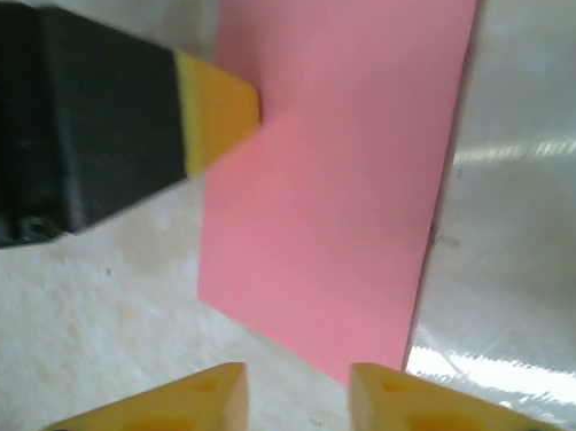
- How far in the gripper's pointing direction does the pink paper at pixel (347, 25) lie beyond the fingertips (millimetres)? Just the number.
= 77
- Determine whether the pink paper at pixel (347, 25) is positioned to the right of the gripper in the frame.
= yes
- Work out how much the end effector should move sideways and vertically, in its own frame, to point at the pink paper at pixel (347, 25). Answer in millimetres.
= right: 15; up: 64
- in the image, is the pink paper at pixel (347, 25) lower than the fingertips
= no
